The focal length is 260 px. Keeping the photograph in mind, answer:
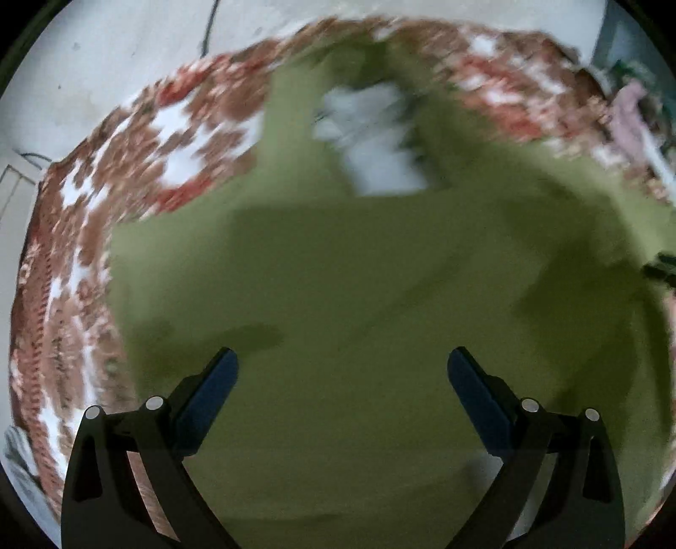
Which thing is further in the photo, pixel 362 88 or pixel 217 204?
pixel 362 88

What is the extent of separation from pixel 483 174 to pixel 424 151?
70 mm

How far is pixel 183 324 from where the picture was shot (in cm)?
19.5

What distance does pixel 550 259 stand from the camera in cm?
20.9

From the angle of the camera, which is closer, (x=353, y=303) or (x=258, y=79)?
(x=353, y=303)

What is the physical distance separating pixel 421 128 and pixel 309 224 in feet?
0.590

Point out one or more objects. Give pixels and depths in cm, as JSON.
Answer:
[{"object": "green garment", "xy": [359, 296], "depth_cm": 21.0}]

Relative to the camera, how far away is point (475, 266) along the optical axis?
21.4 cm

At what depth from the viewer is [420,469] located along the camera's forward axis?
153 mm

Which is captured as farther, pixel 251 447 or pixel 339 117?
pixel 339 117

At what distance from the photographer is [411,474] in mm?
152

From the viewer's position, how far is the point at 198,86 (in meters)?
0.360

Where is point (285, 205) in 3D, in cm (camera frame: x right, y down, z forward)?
(-5.0, -6.6, 22.9)

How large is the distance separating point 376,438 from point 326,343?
0.278ft

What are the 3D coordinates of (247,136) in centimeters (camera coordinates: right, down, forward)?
(-13.3, -20.3, 31.4)

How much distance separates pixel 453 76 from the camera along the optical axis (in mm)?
359

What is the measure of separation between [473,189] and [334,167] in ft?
0.481

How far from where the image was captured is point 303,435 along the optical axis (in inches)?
6.64
